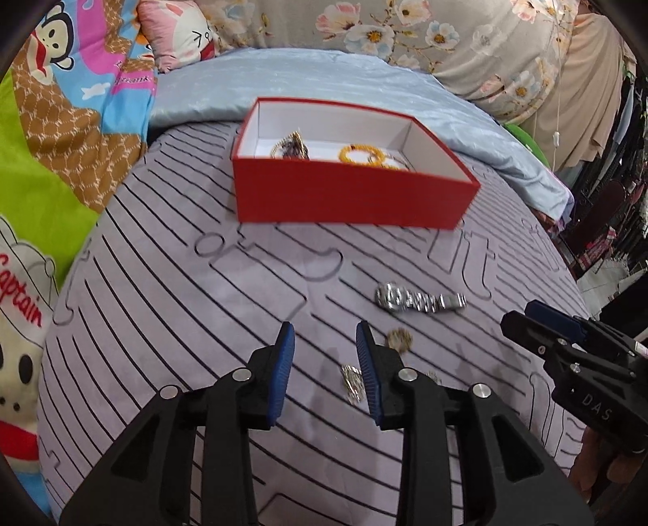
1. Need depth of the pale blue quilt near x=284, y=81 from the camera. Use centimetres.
Looks like 43 centimetres.
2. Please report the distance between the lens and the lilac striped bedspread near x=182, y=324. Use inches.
That's 6 inches.
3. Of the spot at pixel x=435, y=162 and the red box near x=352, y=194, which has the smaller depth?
Pretty sure it's the red box near x=352, y=194.
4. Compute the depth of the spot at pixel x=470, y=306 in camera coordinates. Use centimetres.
I'd estimate 20 centimetres.
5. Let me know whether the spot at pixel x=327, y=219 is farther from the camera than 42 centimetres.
No.
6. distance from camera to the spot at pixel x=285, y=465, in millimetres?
I'd estimate 107 millimetres.
